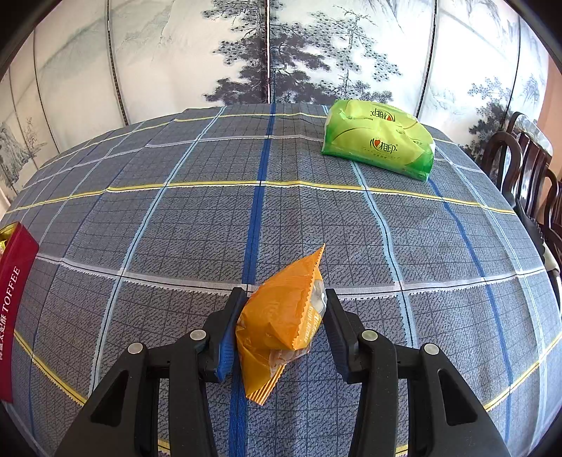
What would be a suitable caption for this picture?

A robotic gripper at work over a cloth-covered table.

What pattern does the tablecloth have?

It has a checked pattern of blue, yellow and white lines on a dark grey background.

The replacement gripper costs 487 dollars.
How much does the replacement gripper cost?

487 dollars

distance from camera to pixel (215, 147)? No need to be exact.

about 26 cm

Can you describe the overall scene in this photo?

A black gripper is positioned around a shiny orange packet above a table covered with a dark checked cloth. A green packet lies farther back, and part of a dark red box shows at the left edge. Behind the table are a pale panel decorated with trees and some dark wooden chairs.

